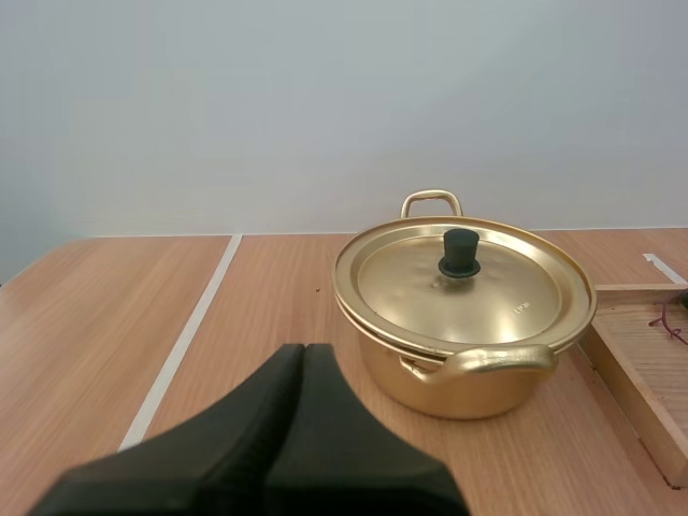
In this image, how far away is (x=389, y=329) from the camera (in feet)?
0.776

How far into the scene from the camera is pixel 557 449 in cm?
24.9

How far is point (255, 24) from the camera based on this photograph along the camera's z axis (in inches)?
15.46

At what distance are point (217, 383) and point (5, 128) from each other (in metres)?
0.390

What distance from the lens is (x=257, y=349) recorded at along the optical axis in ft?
1.087

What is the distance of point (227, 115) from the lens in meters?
0.436

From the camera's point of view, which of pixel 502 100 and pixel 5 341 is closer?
pixel 5 341

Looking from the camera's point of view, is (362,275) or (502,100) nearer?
(362,275)

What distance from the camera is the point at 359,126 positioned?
43.9cm

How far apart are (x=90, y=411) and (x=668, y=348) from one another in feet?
1.355

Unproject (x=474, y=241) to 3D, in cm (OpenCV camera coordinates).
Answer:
(7.9, -1.0, 26.9)

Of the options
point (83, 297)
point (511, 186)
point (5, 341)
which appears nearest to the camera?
point (5, 341)

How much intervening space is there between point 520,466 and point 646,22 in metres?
0.406

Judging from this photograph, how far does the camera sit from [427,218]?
356 millimetres

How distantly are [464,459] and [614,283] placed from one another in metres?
0.255

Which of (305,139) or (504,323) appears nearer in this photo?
(504,323)

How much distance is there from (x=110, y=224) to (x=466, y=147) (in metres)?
0.427

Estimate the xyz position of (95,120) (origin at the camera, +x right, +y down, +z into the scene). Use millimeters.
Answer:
(-274, -146, 443)

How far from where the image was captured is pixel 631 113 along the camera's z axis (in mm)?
424

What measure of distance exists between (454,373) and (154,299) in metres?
0.306

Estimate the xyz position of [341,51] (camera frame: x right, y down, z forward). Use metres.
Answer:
(-0.010, -0.200, 0.403)

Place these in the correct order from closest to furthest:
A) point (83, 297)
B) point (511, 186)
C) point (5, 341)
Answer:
point (5, 341) → point (83, 297) → point (511, 186)

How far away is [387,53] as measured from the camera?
1.321 ft
